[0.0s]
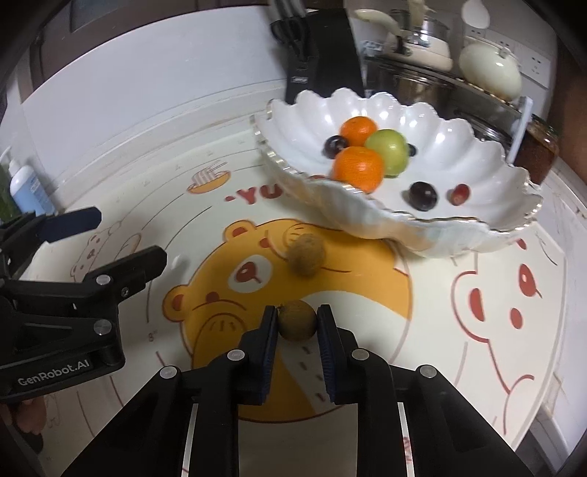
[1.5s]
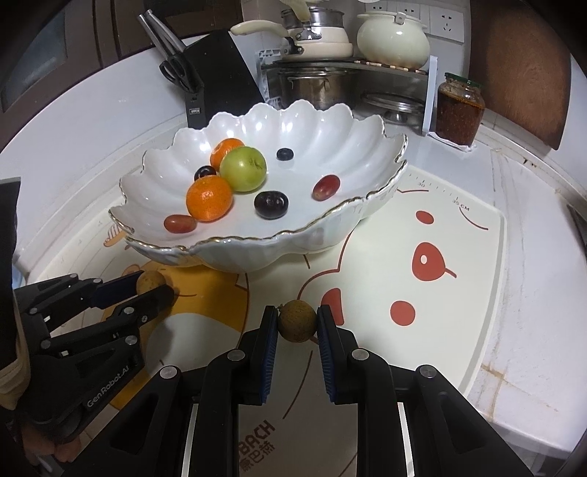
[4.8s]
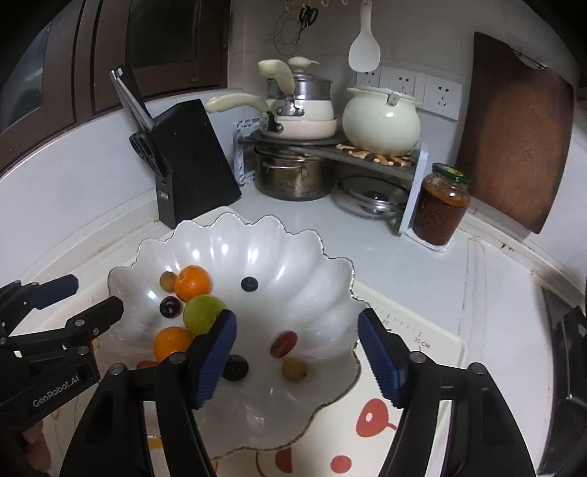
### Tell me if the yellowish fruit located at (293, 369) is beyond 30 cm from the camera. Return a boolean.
false

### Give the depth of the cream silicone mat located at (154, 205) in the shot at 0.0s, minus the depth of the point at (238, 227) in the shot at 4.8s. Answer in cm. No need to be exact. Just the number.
-9

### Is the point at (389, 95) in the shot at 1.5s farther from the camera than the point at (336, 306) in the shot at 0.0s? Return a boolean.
true

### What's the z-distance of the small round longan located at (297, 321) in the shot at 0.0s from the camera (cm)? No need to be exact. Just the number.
11

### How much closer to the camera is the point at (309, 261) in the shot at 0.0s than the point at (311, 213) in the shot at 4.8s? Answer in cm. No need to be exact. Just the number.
32

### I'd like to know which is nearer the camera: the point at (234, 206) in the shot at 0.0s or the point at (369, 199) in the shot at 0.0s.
point at (369, 199) in the shot at 0.0s

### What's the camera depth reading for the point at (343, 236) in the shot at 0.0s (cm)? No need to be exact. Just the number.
17

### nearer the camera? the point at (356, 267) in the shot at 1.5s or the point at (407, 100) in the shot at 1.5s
point at (356, 267) in the shot at 1.5s

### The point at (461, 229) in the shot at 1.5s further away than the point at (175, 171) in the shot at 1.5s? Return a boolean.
false

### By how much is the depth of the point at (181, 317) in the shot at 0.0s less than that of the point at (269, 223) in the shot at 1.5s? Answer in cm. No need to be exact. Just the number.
6

